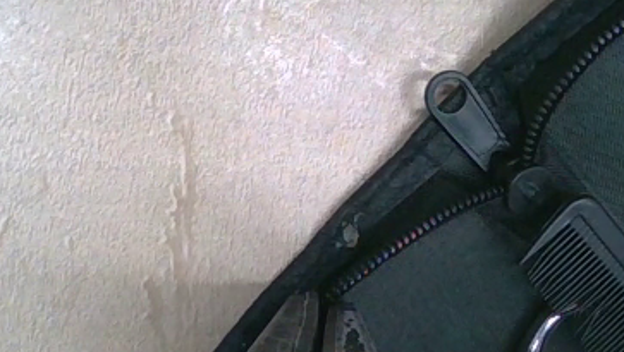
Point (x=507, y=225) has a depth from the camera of 0.155 metres.
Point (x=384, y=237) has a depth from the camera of 0.152 metres.
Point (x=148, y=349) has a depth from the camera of 0.148 metres.
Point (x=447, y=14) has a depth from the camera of 0.151 metres.
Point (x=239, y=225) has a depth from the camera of 0.148 metres.
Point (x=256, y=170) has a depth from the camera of 0.147 metres.
